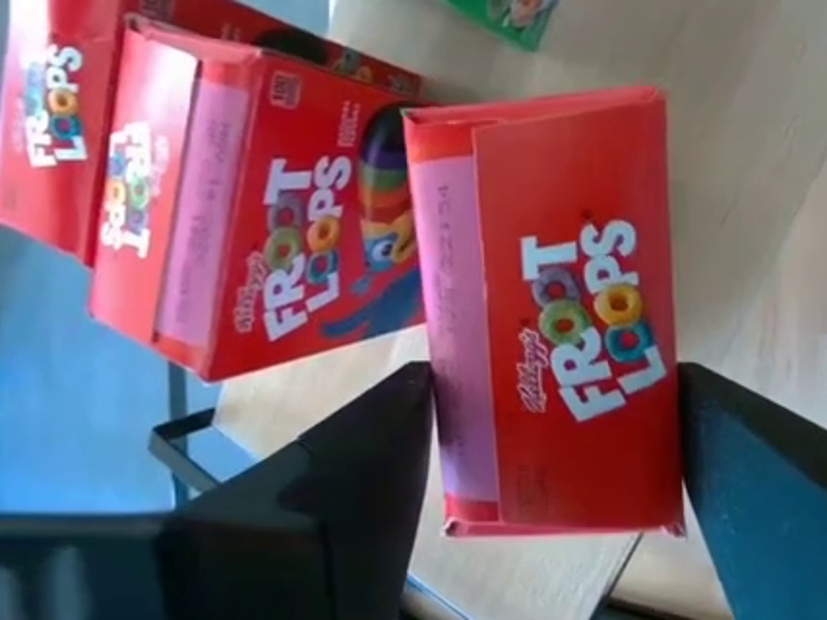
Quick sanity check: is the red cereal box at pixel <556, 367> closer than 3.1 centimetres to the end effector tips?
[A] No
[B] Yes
B
